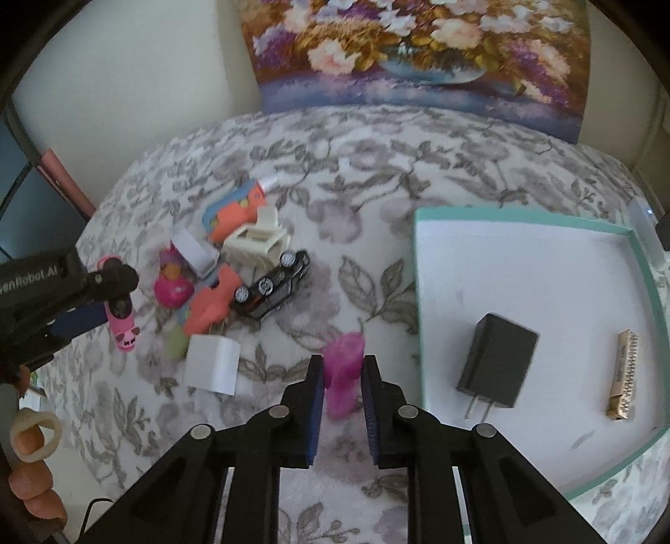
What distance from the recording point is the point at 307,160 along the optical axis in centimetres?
28.8

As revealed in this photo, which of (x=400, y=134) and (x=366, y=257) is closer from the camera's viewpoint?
(x=366, y=257)

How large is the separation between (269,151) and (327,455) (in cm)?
36.8

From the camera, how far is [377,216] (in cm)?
22.8

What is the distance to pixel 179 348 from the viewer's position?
0.191m

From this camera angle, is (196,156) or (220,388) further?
(196,156)

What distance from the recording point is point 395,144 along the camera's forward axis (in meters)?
0.276

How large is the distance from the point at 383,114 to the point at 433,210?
24.7 centimetres

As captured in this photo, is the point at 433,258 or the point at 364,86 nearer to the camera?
the point at 433,258

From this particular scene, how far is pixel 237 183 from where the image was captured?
29.3 cm

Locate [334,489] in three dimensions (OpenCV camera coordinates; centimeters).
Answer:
(-0.4, 13.2, 13.7)

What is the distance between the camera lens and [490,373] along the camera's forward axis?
128 mm

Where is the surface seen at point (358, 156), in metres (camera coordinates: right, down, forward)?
(0.023, -0.164, 0.274)

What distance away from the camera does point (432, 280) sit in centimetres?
18.9

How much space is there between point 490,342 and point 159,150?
769 mm

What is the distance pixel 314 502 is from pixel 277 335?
130 millimetres

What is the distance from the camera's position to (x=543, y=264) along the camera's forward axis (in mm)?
174
